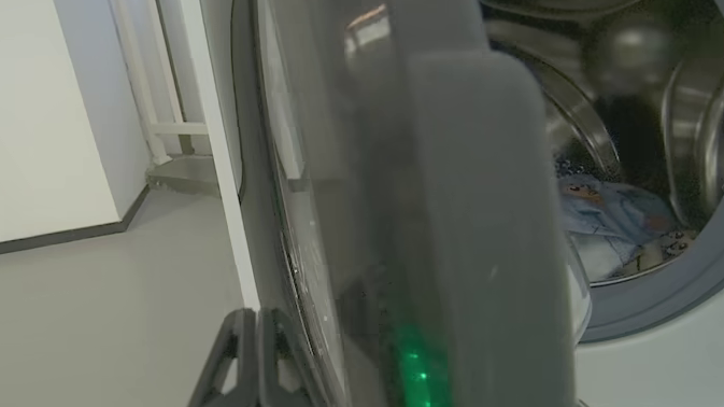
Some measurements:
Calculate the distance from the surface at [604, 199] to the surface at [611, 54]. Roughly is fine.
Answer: It's about 8 inches.
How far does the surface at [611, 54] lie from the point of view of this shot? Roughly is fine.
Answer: Roughly 25 inches.
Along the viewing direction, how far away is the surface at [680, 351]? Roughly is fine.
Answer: Approximately 14 inches.
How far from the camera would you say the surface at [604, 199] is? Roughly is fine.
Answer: The camera is 21 inches from the surface at [604, 199].
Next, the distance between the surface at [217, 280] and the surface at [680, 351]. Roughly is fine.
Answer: Best guess: 37 inches.
